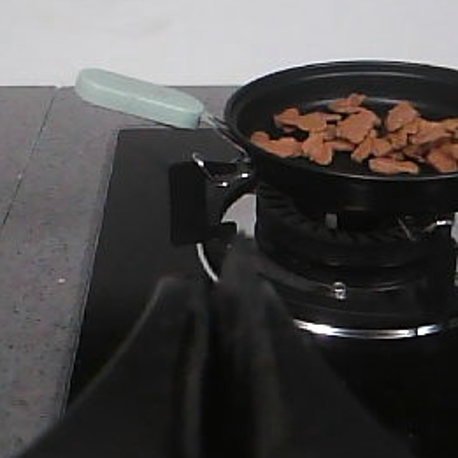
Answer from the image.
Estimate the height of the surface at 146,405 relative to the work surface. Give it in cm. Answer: It's 21.1 cm up.
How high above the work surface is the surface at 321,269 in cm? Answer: Its height is 2.1 cm.
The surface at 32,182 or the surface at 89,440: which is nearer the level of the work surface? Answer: The surface at 32,182 is lower.
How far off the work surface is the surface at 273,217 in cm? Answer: Its height is 3.9 cm.
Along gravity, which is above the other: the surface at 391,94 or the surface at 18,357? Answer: It's the surface at 391,94.
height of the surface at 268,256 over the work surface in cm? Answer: It's 1.6 cm up.
